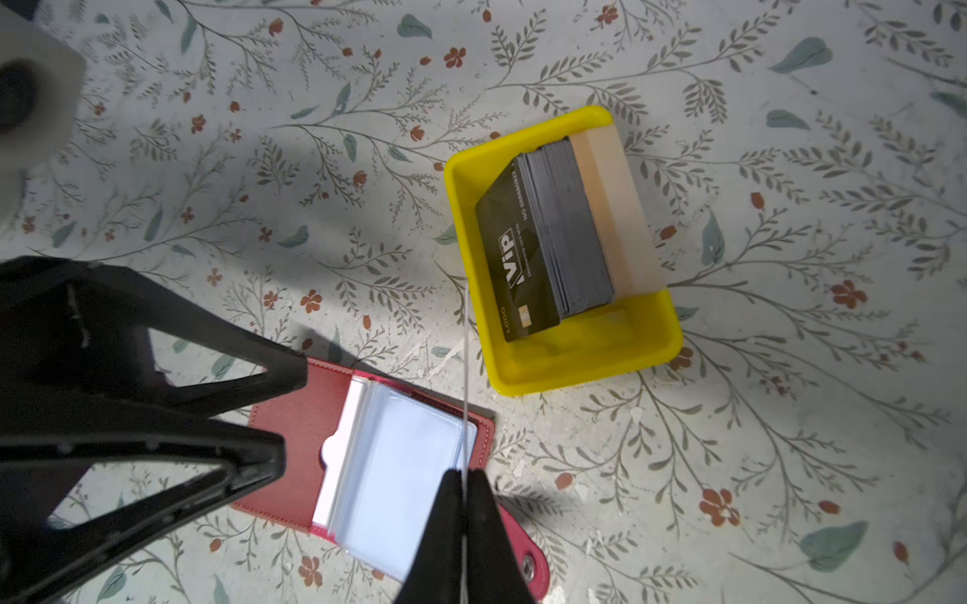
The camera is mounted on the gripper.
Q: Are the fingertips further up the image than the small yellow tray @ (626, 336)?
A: No.
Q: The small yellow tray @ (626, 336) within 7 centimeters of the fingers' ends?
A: No.
